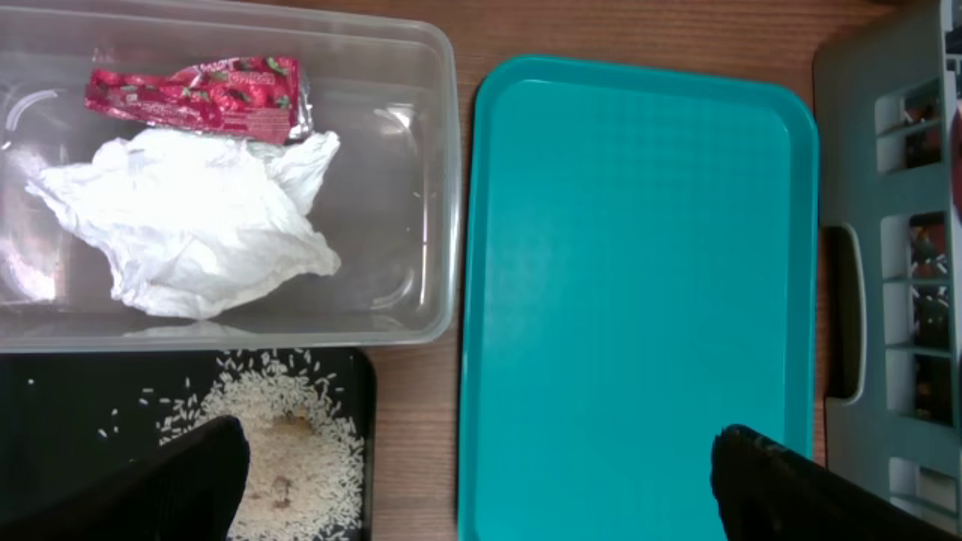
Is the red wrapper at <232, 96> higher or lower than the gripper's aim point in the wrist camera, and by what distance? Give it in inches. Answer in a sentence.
Shift 1.4 inches up to line up.
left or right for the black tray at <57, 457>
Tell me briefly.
Left, that's it.
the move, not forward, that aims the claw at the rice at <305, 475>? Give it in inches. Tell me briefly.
About 5.1 inches left and 8.6 inches down.
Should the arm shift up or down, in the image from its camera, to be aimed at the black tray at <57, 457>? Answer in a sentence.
Shift down.
